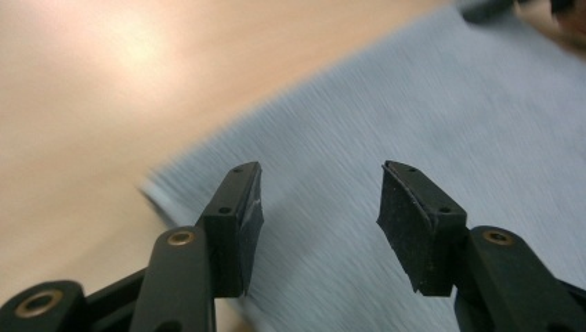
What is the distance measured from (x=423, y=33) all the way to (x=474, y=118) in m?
0.090

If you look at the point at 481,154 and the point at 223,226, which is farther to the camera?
the point at 481,154

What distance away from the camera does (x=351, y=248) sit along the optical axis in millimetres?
147

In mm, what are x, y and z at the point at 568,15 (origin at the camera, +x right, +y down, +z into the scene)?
(247, -133, 266)

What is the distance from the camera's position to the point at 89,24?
201 millimetres

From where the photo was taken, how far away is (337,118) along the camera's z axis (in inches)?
7.51

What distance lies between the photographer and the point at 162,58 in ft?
0.645

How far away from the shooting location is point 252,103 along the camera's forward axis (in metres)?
0.189

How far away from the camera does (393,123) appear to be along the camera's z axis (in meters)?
0.201

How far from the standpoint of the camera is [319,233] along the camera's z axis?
0.488ft

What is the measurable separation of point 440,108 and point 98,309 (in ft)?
0.751

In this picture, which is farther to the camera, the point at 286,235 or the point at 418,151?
the point at 418,151

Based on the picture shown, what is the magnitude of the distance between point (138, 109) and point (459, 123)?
213 millimetres

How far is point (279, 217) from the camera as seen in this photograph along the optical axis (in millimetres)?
146

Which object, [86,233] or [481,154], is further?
[481,154]

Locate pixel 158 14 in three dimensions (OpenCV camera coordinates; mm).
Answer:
(-99, -112, 221)

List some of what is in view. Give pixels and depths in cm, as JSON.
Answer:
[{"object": "towel", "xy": [427, 109], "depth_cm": 21.5}]

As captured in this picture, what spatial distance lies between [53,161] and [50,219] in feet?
0.103
